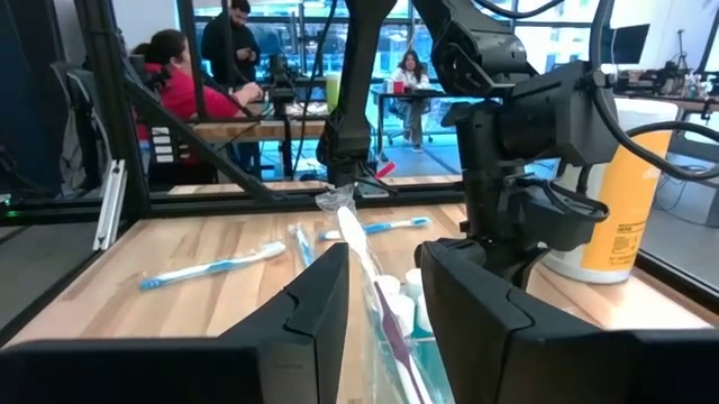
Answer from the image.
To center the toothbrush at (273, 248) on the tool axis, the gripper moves 13 cm left and 19 cm down.
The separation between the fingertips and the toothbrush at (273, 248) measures 43 cm.
